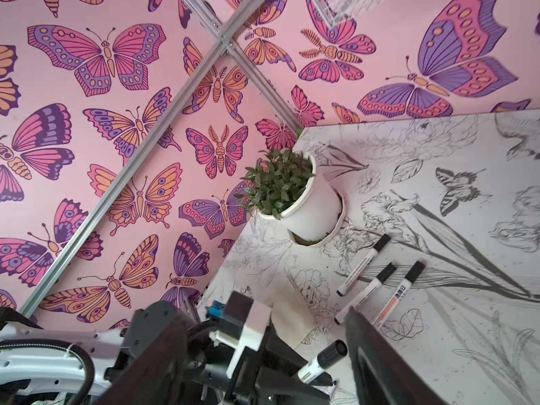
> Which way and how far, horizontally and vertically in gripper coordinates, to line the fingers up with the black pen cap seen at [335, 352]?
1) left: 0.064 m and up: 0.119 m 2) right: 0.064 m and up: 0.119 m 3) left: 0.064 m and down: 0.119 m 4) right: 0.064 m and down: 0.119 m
4
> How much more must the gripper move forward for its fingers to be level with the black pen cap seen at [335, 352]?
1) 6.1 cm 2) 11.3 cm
1
